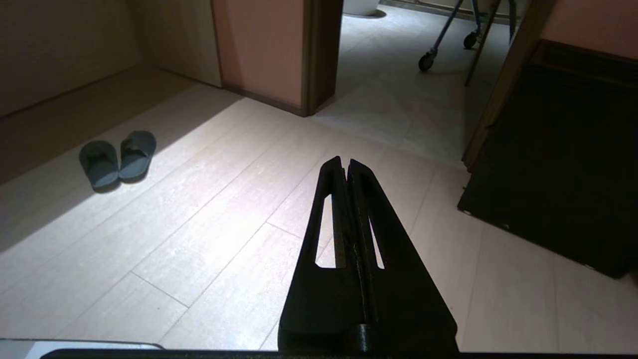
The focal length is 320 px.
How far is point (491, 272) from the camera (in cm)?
88.2
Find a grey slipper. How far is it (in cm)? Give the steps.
Position in the image: (138, 146)
Edge pixels: (120, 155), (151, 157)
Size in the image = √((151 - 120)² + (157 - 155)²) = 31 px
True size ≈ 10.4 cm
Depth = focal length × true size / size in the image = 320 × 10.4 / 31 = 107.4 cm
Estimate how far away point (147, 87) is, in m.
1.506
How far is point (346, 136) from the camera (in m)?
1.324
